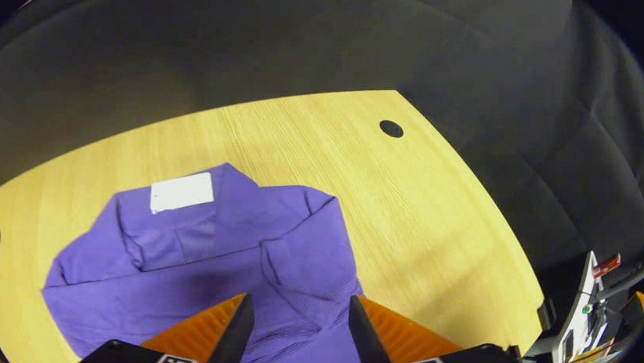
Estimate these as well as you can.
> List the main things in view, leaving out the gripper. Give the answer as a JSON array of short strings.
["purple cloth garment", "light table", "black curtain-like backdrop", "white and red equipment at the right edge"]
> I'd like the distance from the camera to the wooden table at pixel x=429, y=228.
36.5 cm or so.
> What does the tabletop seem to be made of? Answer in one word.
Wood
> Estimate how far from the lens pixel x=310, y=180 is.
It's roughly 36.5 cm from the lens.
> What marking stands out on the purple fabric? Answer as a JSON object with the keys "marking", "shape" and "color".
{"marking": "patch", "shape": "rectangle", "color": "white"}
